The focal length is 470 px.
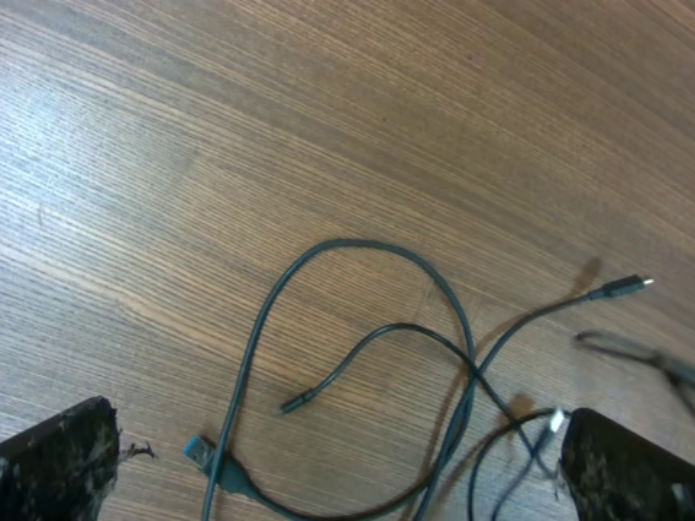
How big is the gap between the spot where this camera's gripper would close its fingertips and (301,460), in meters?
0.21

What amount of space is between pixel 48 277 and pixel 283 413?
0.15 m

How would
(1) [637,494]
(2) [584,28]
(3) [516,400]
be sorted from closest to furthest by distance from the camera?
(1) [637,494] → (3) [516,400] → (2) [584,28]

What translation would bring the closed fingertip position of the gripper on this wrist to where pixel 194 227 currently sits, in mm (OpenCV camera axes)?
(-86, -53, 174)

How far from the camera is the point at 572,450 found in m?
0.09

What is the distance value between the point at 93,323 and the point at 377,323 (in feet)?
0.53

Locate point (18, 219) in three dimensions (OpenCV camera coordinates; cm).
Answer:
(-17.5, -2.2, 24.7)

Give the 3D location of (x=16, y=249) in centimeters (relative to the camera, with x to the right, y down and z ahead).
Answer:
(-17.5, -0.6, 24.6)

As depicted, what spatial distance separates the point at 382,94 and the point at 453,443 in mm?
230

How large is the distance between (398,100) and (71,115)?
19.2 cm

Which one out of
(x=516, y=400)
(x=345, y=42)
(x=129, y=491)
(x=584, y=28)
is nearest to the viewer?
(x=129, y=491)

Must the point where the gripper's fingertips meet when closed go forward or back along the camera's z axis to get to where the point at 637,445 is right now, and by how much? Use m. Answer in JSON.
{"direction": "back", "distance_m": 0.020}

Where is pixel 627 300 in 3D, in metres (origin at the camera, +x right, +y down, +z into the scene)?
(0.206, 0.029, 0.344)

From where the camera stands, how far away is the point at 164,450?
261mm

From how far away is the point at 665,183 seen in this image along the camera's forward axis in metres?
0.36

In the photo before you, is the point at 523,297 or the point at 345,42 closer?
the point at 345,42

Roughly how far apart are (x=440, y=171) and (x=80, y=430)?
10.50 inches

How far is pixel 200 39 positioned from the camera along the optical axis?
0.27 m

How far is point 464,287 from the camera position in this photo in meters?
0.31

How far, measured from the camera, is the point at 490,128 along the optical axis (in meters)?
0.32

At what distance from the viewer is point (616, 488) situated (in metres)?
0.08

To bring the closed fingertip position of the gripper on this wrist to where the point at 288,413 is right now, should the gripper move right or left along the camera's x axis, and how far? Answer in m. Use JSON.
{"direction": "left", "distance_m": 0.034}

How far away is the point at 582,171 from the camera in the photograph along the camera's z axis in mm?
338

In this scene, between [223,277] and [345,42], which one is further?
[345,42]

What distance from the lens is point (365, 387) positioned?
291mm

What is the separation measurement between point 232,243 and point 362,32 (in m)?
0.16
